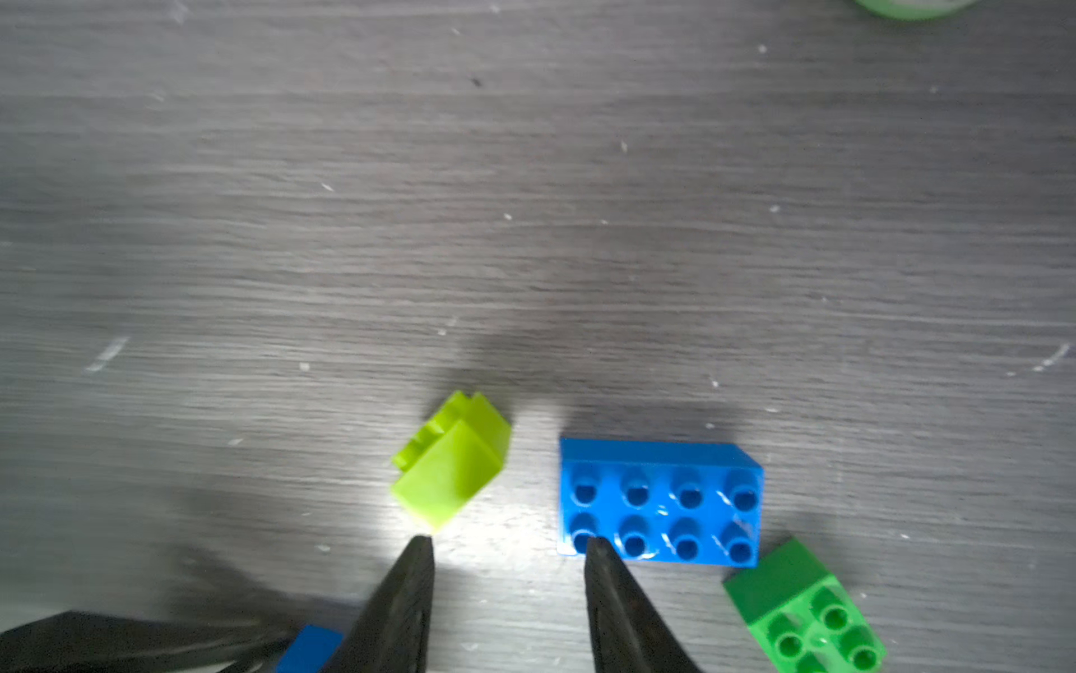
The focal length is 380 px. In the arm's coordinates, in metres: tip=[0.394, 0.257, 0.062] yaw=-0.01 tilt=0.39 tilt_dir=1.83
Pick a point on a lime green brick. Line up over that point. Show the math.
Lime green brick: at (454, 454)
Spot straight below the gripper: (536, 471)
Error right in the image ≈ -0.024 m
Error up in the image ≈ 0.015 m
Image right, in the arm's axes = (cos(yaw), sin(yaw)) = (cos(-0.01), sin(-0.01)) = (1.000, -0.010)
Image up, in the arm's axes = (-sin(yaw), cos(yaw)) = (0.010, 1.000)
Move = error right * image right + error up * image up = -0.024 * (1.000, -0.010) + 0.015 * (0.010, 1.000) = (-0.024, 0.015) m
Target = tip + move = (0.394, 0.257) + (-0.024, 0.015) = (0.370, 0.272) m
Distance to move = sqrt((-0.024)^2 + 0.015^2) = 0.028 m
Lined up before moving (within 0.02 m)? 0.028 >= 0.02, so no
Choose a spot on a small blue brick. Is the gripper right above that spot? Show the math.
Small blue brick: at (667, 498)
Spot straight below the gripper: (536, 471)
Error right in the image ≈ 0.043 m
Error up in the image ≈ 0.001 m
Image right, in the arm's axes = (cos(yaw), sin(yaw)) = (cos(-0.01), sin(-0.01)) = (1.000, -0.010)
Image up, in the arm's axes = (-sin(yaw), cos(yaw)) = (0.010, 1.000)
Move = error right * image right + error up * image up = 0.043 * (1.000, -0.010) + 0.001 * (0.010, 1.000) = (0.043, 0.001) m
Target = tip + move = (0.394, 0.257) + (0.043, 0.001) = (0.437, 0.258) m
Distance to move = sqrt(0.043^2 + 0.001^2) = 0.043 m
Lined up (within 0.02 m)? 0.043 >= 0.02, so no
